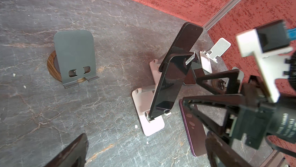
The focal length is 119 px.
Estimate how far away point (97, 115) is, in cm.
25.8
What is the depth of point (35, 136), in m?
0.197
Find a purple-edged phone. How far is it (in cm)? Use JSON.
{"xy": [194, 131], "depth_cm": 35.7}
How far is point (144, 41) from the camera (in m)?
0.447
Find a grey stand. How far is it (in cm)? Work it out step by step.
Location: (74, 54)
Edge pixels: (67, 30), (75, 85)
Apparent size = √((75 − 67)² + (85 − 30)²) = 56 px
True size ≈ 10.3 cm
Distance from the camera = focal length × true size / apparent size = 119 × 10.3 / 56 = 21.9 cm
